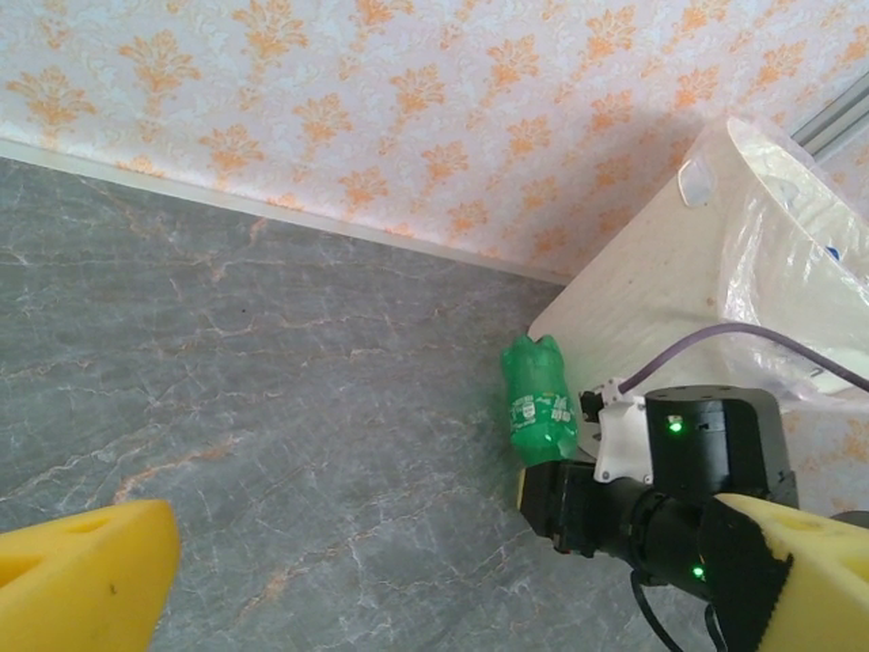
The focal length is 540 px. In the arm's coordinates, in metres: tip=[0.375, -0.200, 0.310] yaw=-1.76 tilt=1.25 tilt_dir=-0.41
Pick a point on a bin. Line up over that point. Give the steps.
Bin: at (666, 285)
Where the gripper would land: below the image
Offset right in the image ≈ 0.284 m
Offset up in the image ≈ 0.291 m
Image right, in the arm's axes = (cos(yaw), sin(yaw)) = (cos(-1.76), sin(-1.76)) = (-0.188, -0.982)
Image up, in the arm's axes = (-sin(yaw), cos(yaw)) = (0.982, -0.188)
Move = offset right × image right + offset up × image up = 0.284 × (-0.188, -0.982) + 0.291 × (0.982, -0.188) = (0.232, -0.334) m
Target = tip + move = (0.375, -0.200) + (0.232, -0.334) = (0.607, -0.534) m
Length of the move = √(0.232² + (-0.334)²) = 0.407 m
Already lined up (within 0.02 m)? 0.407 ≥ 0.02, so no
